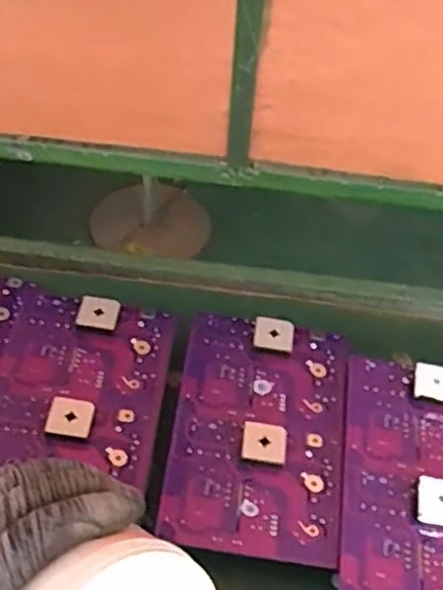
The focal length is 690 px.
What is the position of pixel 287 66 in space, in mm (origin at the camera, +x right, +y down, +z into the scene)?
(41, -141, 456)

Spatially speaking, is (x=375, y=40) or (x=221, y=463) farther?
(x=221, y=463)

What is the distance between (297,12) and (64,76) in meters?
0.158

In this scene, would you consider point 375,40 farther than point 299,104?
No

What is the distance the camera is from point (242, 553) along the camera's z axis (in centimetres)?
43.6

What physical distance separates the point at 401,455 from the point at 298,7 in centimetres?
30.1

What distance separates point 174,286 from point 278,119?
18.9cm

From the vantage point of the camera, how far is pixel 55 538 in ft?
1.013

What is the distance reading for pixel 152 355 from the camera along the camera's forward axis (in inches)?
21.22

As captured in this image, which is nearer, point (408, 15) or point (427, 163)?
point (408, 15)

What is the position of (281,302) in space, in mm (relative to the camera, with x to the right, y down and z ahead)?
(53, 9, 620)

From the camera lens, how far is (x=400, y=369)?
0.542 m

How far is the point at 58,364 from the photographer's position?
0.525 m

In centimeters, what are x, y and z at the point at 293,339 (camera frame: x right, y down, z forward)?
(5.7, 3.7, 54.9)

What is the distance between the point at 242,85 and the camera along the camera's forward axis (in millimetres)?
468

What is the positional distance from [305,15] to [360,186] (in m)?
0.152

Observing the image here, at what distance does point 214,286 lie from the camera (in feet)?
2.028

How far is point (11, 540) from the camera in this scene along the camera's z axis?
1.011 feet

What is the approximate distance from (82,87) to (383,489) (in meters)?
0.343

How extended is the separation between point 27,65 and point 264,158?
0.572 feet

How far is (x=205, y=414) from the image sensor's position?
49.9 centimetres
